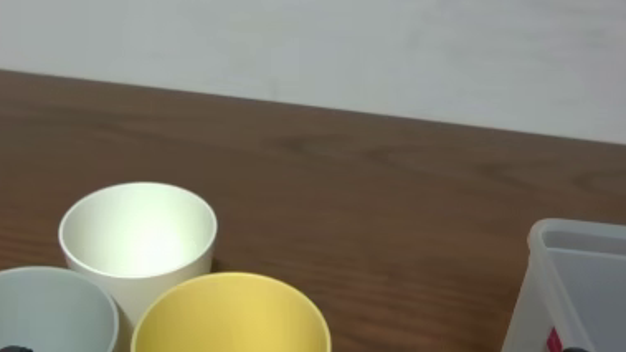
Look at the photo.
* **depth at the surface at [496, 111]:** 59.2 cm.
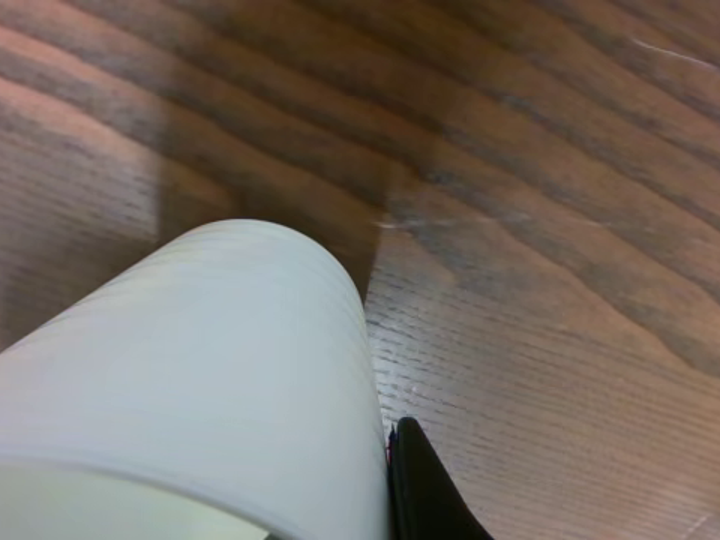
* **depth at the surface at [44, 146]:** 11.3 cm.
